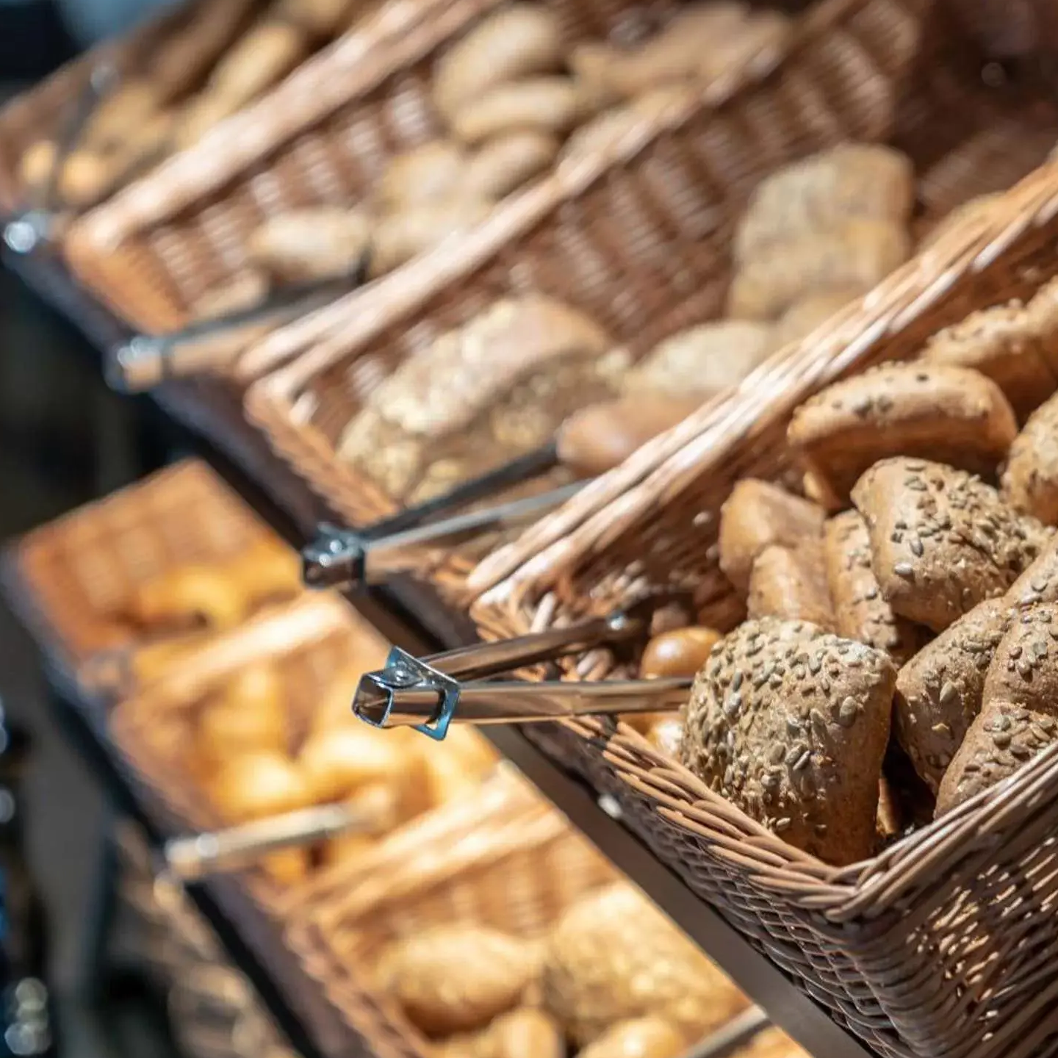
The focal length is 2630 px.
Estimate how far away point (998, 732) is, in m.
0.92
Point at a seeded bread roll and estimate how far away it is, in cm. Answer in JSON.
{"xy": [795, 734], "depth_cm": 93.9}
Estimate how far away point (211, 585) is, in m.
1.75
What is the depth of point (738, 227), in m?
1.42
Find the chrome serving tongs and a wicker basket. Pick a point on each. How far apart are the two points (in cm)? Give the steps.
Chrome serving tongs: at (451, 526), depth: about 115.1 cm
Wicker basket: at (121, 559), depth: about 178.8 cm
Difference across the image: about 32.3 cm
Depth difference = 178.8 - 115.1 = 63.7 cm
Straight-line distance = sqrt(difference across the image^2 + depth difference^2) = sqrt(32.3^2 + 63.7^2) = 71.4 cm
